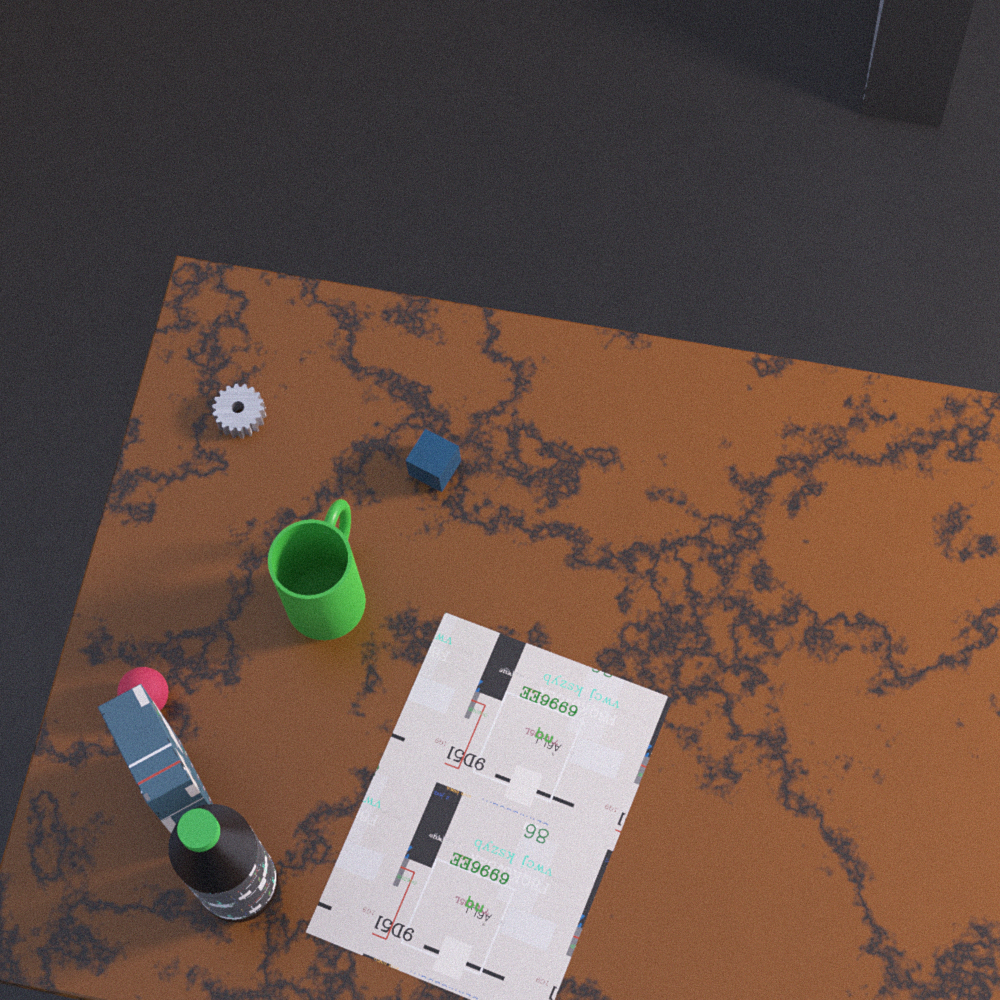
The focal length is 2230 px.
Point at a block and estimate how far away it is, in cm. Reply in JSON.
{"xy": [433, 460], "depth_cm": 194.3}
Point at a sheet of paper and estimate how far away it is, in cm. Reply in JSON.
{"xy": [491, 816], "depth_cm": 186.1}
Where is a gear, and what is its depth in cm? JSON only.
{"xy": [241, 419], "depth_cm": 198.3}
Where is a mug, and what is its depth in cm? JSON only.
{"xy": [315, 571], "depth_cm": 194.2}
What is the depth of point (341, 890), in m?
1.844
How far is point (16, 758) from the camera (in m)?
2.811
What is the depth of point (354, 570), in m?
1.851
